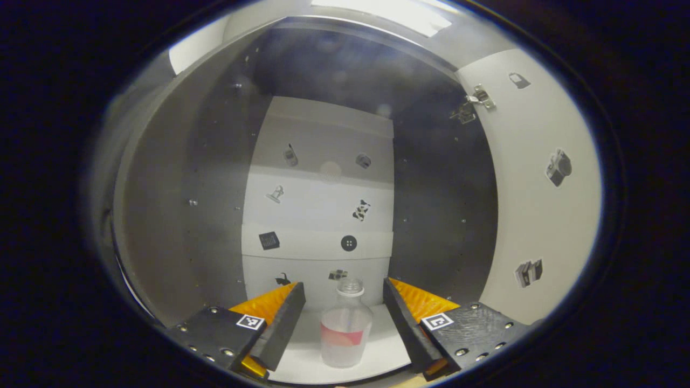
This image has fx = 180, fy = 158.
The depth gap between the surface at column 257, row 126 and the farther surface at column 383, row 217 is 9.8 centimeters.
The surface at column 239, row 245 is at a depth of 29.2 centimeters.
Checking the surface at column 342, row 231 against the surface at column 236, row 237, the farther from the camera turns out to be the surface at column 342, row 231.
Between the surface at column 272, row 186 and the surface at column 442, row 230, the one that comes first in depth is the surface at column 442, row 230.
